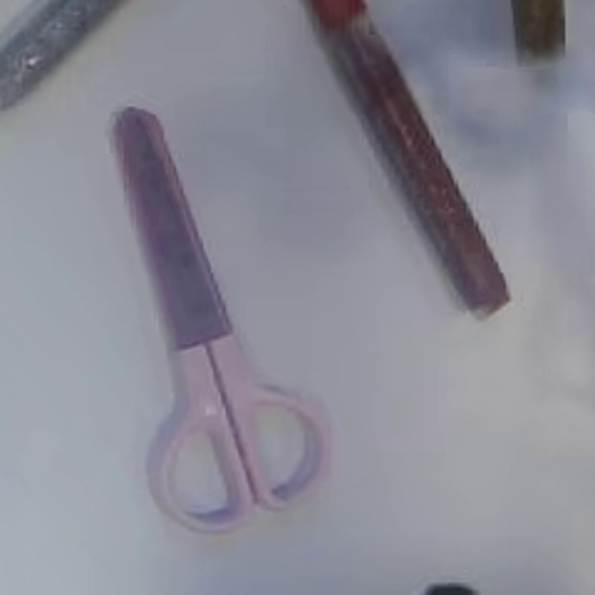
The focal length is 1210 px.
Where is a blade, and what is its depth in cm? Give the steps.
Pixel: (172, 249)
Opposite edges: (126, 113), (203, 343)
Apparent span = √((203 − 126)² + (343 − 113)²) = 243 px
Physical span ≈ 6.9 cm
Distance = focal length × physical span ÷ apparent span = 1210 × 6.9 ÷ 243 = 34.4 cm
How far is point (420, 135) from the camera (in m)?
0.359
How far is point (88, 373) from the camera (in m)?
0.342
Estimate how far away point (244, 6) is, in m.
0.356
